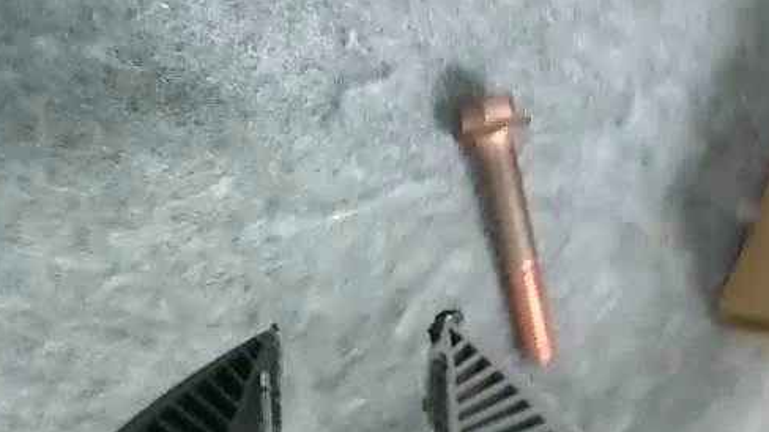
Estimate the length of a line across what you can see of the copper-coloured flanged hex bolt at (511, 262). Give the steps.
Real size ~ 7.2 cm
Opposite edges: (486, 99), (526, 354)
Apparent size = sqrt((526 - 486)**2 + (354 - 99)**2) = 258 px
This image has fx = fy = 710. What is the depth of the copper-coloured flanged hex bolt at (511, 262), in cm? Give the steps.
Depth = focal length * real size / apparent size = 710 * 7.2 / 258 = 19.8 cm
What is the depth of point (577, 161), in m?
0.208
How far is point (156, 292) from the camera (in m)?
0.183
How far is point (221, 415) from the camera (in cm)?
11.2
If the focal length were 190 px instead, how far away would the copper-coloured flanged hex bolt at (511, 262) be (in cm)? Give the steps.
Depth = focal length * real size / apparent size = 190 * 7.2 / 258 = 5.3 cm
